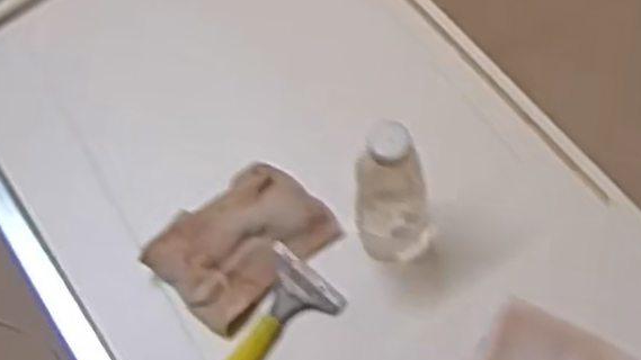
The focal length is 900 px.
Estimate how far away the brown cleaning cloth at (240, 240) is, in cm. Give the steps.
Opposite edges: (179, 299), (302, 186)
Actual span ≈ 18.8 cm
Span in the image = √((302 - 179)² + (299 - 186)²) = 167 px
Distance = focal length · actual span / span in the image = 900 · 18.8 / 167 = 101.3 cm
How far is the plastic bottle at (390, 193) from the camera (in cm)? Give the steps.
Opposite edges: (379, 125), (405, 266)
Actual span ≈ 14.7 cm
Span in the image = √((405 - 379)² + (266 - 125)²) = 143 px
Distance = focal length · actual span / span in the image = 900 · 14.7 / 143 = 92.5 cm
